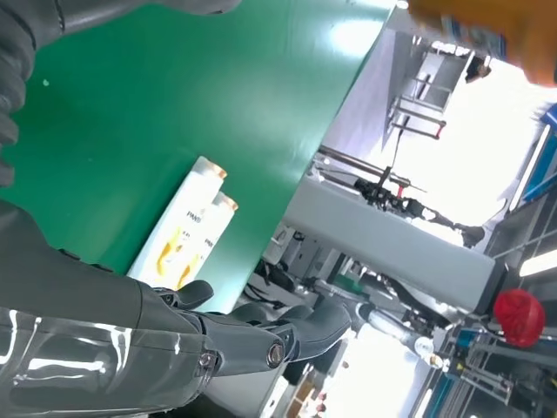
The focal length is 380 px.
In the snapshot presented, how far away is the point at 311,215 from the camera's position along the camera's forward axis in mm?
1606

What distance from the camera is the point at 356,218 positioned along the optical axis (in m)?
1.556

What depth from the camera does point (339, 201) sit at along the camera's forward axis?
159.9 centimetres

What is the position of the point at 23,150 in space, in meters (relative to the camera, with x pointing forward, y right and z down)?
(0.247, -0.174, -0.040)

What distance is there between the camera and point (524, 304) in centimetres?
152.9

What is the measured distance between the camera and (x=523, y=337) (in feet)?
4.978

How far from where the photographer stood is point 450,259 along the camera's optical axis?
1421mm

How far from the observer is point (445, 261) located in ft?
4.672

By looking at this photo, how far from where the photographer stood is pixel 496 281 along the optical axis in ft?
4.476

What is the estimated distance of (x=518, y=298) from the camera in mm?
1548
